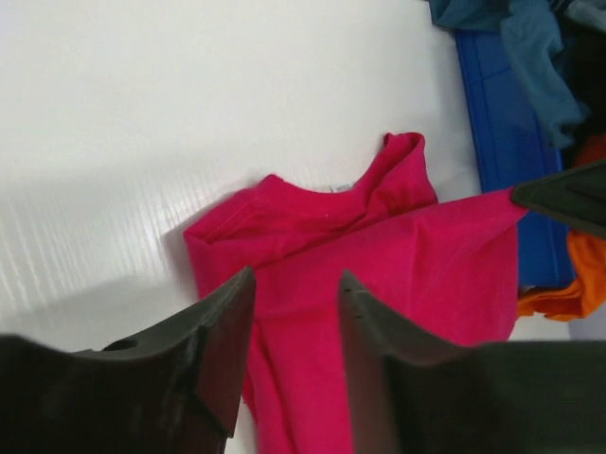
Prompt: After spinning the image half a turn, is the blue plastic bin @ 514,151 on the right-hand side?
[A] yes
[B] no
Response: B

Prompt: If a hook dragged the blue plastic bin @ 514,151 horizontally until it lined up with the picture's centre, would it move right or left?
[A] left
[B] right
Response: A

